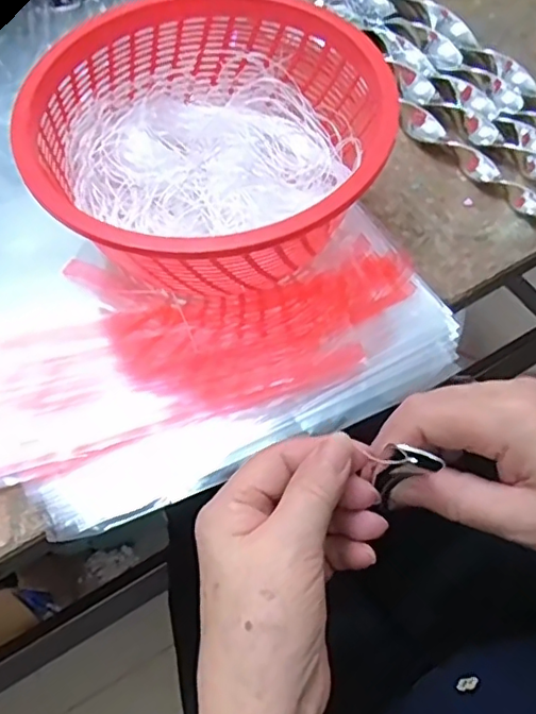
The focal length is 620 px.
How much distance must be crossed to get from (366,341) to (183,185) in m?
0.129

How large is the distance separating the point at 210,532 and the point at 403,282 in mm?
177

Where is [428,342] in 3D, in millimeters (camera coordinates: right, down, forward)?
(84, -7, 326)

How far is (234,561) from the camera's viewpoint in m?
0.236

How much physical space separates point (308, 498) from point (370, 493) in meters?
0.042

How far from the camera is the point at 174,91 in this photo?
0.380 meters

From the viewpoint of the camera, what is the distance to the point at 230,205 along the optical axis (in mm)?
334

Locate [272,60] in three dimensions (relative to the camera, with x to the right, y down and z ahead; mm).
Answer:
(3, -172, 367)

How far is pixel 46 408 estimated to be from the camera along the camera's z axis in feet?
1.015

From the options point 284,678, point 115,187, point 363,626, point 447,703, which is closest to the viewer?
point 284,678

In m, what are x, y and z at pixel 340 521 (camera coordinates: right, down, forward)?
(0.034, 0.078, 0.291)

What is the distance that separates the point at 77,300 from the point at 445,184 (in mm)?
232

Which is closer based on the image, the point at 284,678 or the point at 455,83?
the point at 284,678

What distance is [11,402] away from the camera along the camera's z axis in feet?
1.022

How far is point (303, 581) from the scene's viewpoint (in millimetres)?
232

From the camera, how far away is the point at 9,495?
0.987ft

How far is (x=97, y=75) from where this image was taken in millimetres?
352

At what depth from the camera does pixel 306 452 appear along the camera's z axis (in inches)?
10.86

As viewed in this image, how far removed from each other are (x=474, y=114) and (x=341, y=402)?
8.60 inches

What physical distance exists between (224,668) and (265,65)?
32.1 cm

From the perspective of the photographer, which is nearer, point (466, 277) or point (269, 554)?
point (269, 554)

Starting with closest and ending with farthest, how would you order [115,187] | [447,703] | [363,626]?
[447,703]
[115,187]
[363,626]

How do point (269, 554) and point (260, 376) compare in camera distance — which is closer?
point (269, 554)
